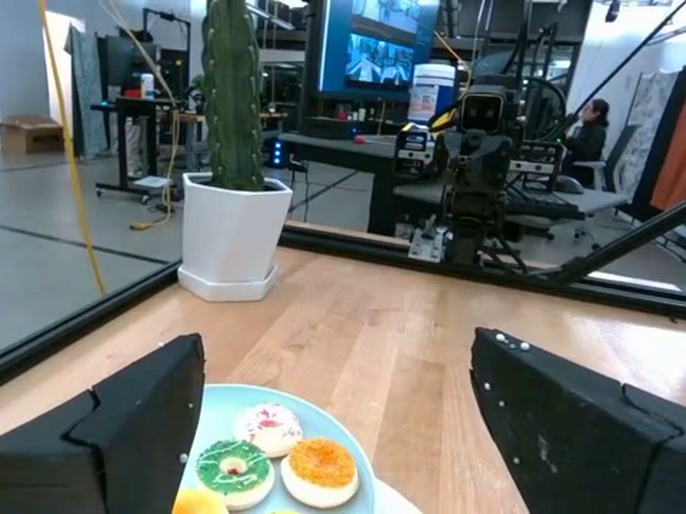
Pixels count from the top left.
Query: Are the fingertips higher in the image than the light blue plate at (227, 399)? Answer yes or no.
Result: yes
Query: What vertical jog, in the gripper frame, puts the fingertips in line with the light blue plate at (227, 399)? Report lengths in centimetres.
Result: down: 17.1 centimetres
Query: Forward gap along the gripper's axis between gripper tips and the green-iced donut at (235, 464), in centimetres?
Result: around 13.8 centimetres
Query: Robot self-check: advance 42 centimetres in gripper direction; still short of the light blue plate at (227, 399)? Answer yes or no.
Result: no
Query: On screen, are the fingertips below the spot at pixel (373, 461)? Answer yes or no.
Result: no
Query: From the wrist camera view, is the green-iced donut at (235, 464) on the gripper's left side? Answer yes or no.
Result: yes
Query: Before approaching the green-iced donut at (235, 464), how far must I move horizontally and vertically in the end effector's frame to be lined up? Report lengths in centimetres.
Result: left: 4.7 centimetres / down: 16.9 centimetres
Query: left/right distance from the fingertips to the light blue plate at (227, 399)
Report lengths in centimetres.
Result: left: 6.1 centimetres
